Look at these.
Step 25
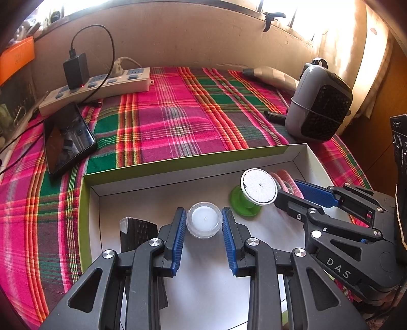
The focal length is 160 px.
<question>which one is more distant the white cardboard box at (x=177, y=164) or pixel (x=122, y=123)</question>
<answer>pixel (x=122, y=123)</answer>
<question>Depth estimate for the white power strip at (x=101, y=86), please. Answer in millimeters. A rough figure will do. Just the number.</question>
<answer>198</answer>
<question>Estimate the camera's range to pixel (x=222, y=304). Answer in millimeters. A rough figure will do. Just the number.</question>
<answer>90</answer>
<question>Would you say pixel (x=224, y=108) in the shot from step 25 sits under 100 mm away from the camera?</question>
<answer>nope</answer>
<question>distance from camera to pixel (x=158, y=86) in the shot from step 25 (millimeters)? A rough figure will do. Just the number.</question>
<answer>260</answer>
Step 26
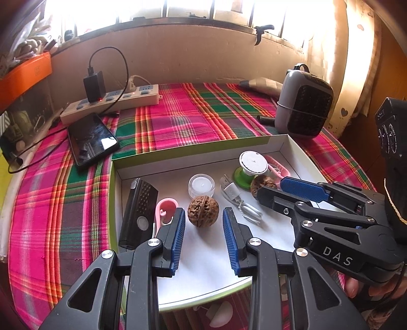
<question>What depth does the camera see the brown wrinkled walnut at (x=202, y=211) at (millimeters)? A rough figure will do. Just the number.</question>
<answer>133</answer>
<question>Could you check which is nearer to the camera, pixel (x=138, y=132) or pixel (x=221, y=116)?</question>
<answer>pixel (x=138, y=132)</answer>
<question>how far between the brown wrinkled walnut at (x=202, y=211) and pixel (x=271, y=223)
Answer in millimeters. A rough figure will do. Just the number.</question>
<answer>81</answer>
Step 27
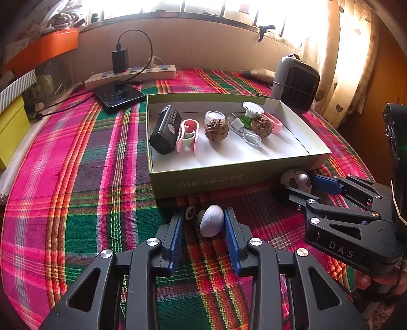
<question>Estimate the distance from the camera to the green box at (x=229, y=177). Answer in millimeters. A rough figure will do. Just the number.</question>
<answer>135</answer>
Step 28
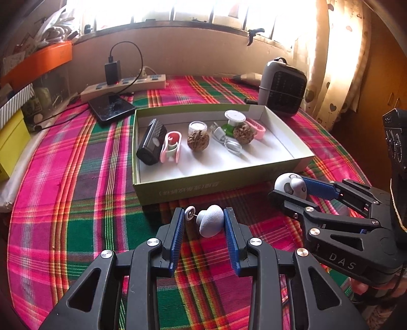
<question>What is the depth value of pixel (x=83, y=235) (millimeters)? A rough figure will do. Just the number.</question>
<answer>115</answer>
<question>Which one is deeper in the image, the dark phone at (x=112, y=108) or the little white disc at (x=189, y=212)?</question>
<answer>dark phone</answer>
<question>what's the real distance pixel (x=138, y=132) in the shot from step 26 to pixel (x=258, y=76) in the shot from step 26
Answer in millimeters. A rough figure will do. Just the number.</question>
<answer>489</answer>
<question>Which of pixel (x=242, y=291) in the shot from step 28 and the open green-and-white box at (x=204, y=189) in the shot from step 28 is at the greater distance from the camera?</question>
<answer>open green-and-white box at (x=204, y=189) in the shot from step 28</answer>
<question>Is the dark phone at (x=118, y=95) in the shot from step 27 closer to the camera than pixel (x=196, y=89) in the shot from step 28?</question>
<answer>yep</answer>
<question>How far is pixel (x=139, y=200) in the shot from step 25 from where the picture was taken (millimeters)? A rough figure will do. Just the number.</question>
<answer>129</answer>
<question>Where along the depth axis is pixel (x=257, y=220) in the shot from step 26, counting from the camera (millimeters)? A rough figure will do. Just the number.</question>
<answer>155</answer>
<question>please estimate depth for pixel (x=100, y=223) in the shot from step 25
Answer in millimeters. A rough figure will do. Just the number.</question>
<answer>110</answer>
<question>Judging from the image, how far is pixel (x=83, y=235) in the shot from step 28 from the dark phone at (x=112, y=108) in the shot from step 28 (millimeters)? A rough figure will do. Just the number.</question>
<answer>254</answer>
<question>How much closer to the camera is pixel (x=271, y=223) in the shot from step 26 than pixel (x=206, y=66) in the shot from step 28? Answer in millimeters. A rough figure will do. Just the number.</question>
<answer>346</answer>
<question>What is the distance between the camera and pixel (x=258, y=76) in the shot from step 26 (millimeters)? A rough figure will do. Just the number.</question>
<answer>479</answer>
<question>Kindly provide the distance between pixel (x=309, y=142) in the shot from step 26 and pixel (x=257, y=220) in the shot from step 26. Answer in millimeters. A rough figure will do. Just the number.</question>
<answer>232</answer>
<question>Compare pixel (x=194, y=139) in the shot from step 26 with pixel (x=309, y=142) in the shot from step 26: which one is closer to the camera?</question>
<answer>pixel (x=194, y=139) in the shot from step 26</answer>
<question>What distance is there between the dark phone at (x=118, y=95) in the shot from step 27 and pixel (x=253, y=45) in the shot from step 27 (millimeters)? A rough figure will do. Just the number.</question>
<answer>537</answer>
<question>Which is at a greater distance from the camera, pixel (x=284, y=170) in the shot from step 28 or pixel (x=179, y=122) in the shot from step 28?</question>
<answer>pixel (x=179, y=122) in the shot from step 28</answer>
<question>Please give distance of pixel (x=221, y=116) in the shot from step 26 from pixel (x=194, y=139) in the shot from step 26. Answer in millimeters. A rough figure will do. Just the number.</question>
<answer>93</answer>
